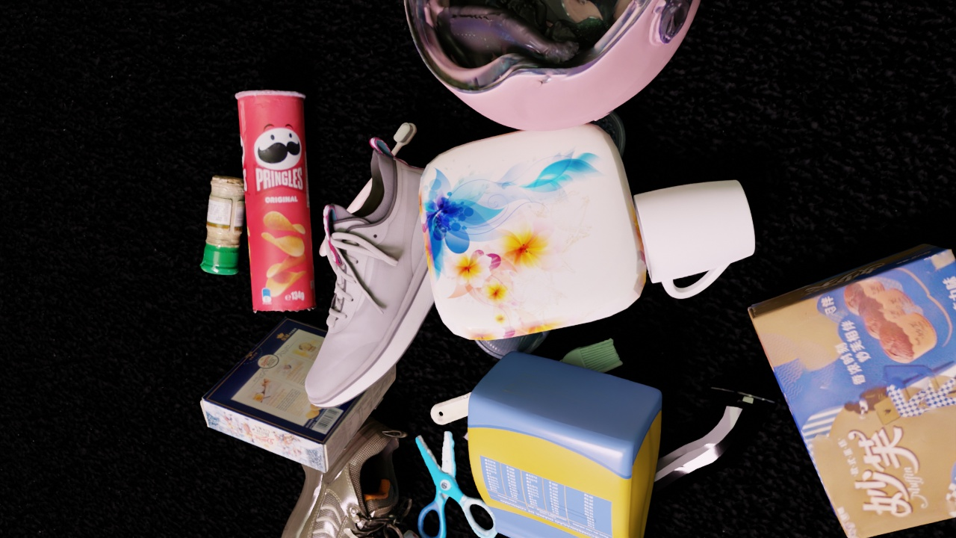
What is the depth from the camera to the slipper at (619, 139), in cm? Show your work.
Edges: (622, 120), (496, 358)
Actual span across the line of sight ≈ 25.1 cm
Span in the image = √((622 − 496)² + (358 − 120)²) = 269 px
Focal length ≈ 690 px
Depth = focal length × actual span / span in the image = 690 × 25.1 / 269 = 64.4 cm
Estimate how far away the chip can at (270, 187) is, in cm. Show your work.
Edges: (269, 90), (281, 311)
Actual span across the line of sight ≈ 24.0 cm
Span in the image = √((281 − 269)² + (311 − 90)²) = 221 px
Depth = focal length × actual span / span in the image = 690 × 24.0 / 221 = 74.9 cm
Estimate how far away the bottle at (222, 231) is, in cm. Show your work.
Edges: (230, 177), (218, 275)
Actual span across the line of sight ≈ 11.4 cm
Span in the image = √((230 − 218)² + (275 − 177)²) = 99 px
Depth = focal length × actual span / span in the image = 690 × 11.4 / 99 = 79.5 cm
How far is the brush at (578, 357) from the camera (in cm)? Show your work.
Edges: (430, 412), (617, 352)
Actual span across the line of sight ≈ 20.3 cm
Span in the image = √((617 − 430)² + (412 − 352)²) = 196 px
Depth = focal length × actual span / span in the image = 690 × 20.3 / 196 = 71.5 cm
